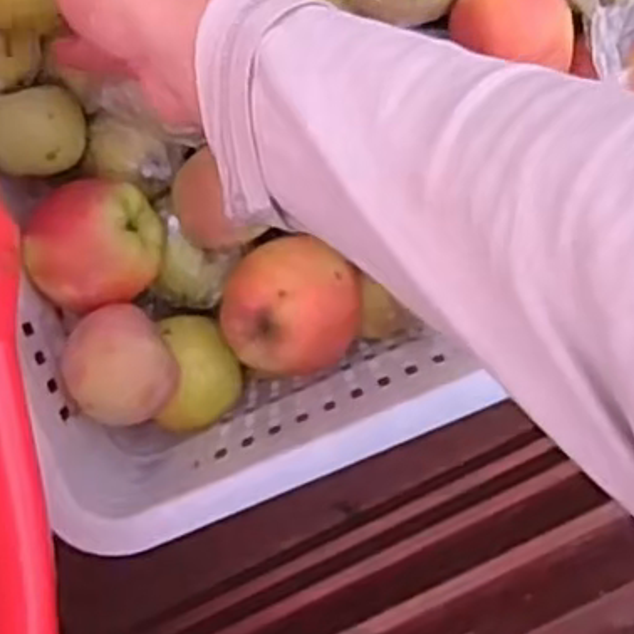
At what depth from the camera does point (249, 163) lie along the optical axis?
394 mm

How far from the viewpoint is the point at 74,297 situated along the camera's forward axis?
58.3cm

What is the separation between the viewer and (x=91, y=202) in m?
0.570

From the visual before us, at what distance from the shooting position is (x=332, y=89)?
347 mm

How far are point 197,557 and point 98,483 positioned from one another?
0.284 m

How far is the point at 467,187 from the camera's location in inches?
12.10

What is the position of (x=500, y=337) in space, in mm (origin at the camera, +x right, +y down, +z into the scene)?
(54, 6, 302)

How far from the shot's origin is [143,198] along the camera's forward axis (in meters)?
0.596

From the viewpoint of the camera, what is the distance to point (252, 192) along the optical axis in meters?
0.403

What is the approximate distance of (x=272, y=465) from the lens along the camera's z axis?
520 mm

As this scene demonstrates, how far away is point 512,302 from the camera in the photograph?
29.7cm

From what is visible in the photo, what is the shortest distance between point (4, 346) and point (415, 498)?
474mm

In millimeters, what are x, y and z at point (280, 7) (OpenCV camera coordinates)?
(-13, -116, 375)

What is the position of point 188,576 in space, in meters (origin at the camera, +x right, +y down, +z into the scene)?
(-0.103, 0.207, 0.838)

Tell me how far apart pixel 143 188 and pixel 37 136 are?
6.8 centimetres
